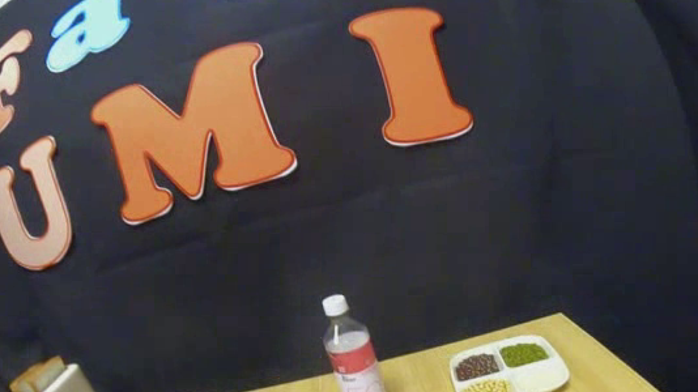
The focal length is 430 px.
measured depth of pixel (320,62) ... 709 millimeters
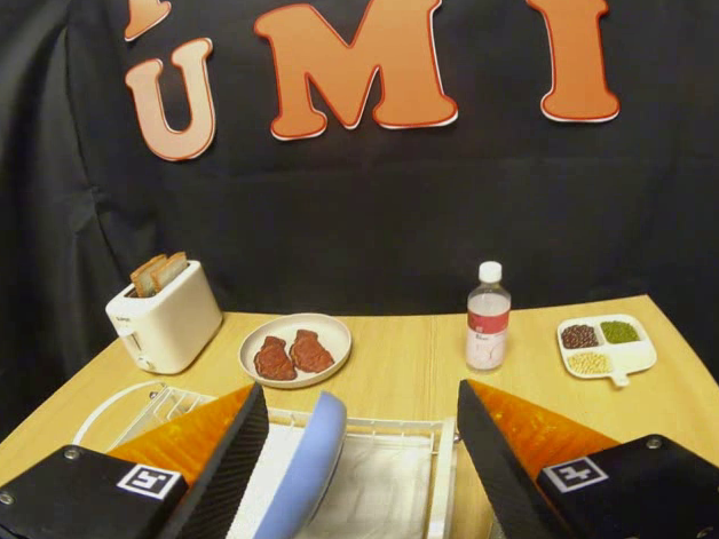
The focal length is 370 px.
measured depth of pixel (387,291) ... 755 millimeters
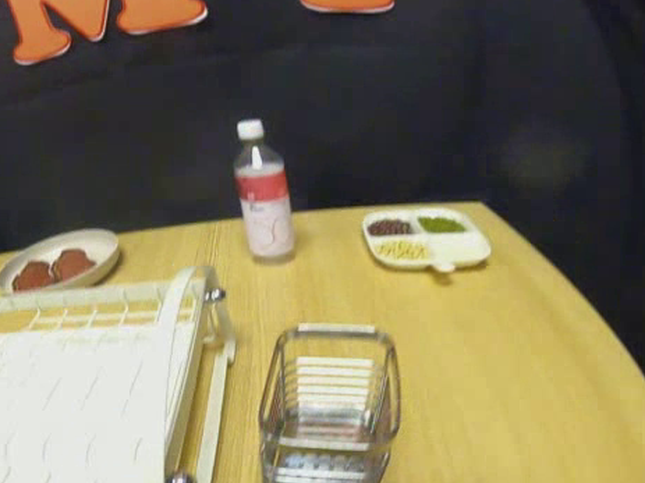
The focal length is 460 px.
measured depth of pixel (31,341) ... 407 millimeters
